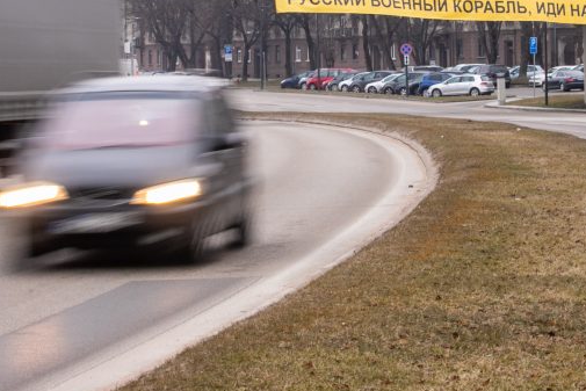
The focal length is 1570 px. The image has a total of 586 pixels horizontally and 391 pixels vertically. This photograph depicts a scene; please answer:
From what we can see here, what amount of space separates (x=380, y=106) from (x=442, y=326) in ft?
216

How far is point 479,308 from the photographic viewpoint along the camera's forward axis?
33.9ft

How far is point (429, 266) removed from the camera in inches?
499

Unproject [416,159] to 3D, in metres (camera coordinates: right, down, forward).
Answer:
(2.52, -0.74, 32.39)

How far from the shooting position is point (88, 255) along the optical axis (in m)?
15.4

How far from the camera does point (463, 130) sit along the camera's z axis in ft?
130

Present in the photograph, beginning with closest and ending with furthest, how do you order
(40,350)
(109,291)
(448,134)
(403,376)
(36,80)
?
1. (403,376)
2. (40,350)
3. (109,291)
4. (36,80)
5. (448,134)

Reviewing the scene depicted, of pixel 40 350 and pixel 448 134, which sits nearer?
pixel 40 350

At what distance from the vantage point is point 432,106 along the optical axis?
75093mm

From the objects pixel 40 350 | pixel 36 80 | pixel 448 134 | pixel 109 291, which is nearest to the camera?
pixel 40 350

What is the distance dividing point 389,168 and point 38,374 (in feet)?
67.2

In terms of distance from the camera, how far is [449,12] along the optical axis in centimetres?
5756

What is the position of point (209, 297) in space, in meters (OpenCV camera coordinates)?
(-0.66, 0.81, 12.42)

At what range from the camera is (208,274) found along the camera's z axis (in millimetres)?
13988

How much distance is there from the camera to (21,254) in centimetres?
1420

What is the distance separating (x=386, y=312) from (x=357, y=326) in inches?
22.3

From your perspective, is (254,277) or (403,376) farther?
(254,277)

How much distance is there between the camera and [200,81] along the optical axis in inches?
622

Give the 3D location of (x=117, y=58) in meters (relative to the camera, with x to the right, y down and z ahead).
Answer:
(-2.85, -2.23, 25.43)

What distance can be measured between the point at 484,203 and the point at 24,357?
9.93 meters

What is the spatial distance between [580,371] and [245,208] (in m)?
8.09

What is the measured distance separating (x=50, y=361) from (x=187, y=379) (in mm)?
1783
